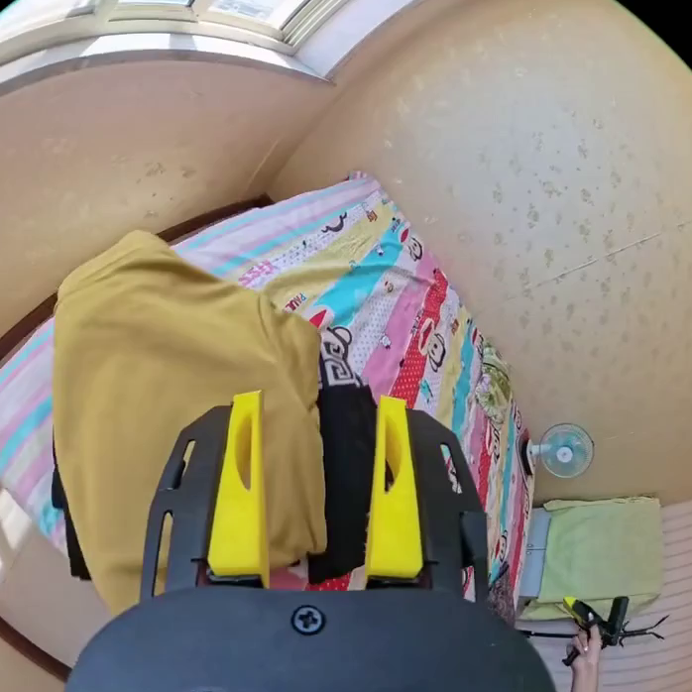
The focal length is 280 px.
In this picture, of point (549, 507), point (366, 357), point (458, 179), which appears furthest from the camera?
point (549, 507)

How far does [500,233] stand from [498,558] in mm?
1645

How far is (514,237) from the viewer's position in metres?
1.251

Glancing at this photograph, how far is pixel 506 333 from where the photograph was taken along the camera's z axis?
1.551 m

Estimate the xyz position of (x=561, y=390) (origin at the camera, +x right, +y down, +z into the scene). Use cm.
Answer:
(143.8, 21.7, 153.8)

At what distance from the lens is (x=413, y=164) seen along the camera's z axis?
49.52 inches

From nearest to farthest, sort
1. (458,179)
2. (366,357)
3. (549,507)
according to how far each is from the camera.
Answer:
(366,357), (458,179), (549,507)

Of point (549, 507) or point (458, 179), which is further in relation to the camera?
point (549, 507)

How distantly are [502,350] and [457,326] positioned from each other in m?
0.476

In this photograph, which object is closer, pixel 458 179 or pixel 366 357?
pixel 366 357

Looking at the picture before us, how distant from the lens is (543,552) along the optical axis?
66.66 inches

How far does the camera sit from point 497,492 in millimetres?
1203

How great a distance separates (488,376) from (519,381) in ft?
1.452

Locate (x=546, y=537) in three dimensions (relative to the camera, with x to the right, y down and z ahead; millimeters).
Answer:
(1924, 1620, 1778)

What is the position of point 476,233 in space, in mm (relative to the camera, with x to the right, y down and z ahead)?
(668, -598, 1328)

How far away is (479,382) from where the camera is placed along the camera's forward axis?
1.407m

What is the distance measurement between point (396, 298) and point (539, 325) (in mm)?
1020

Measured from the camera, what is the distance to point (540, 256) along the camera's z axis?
1236 millimetres

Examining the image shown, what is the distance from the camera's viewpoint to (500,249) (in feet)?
4.329

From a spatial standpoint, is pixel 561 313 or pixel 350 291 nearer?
pixel 350 291

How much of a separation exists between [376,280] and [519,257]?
2.941ft

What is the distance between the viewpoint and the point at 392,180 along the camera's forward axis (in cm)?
134.7

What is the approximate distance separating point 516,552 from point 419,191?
2.066 m
